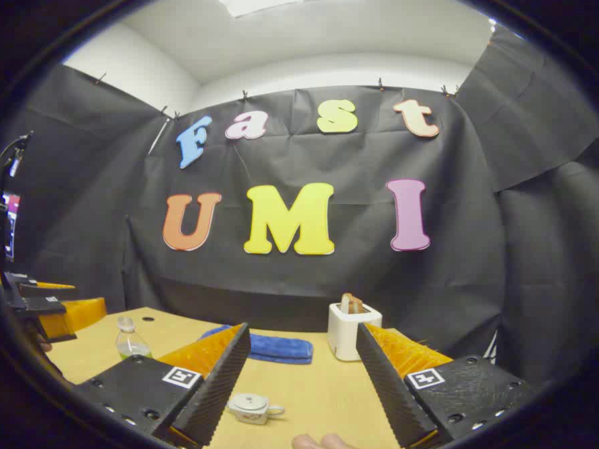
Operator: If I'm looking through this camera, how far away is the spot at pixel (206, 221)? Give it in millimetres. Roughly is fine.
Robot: 893
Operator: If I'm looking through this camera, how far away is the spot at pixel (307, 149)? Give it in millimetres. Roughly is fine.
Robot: 940
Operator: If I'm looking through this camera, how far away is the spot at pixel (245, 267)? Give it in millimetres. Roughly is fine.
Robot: 790
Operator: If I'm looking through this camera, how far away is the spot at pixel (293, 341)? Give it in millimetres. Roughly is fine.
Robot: 582
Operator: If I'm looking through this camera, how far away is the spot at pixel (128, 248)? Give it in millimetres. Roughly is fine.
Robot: 869
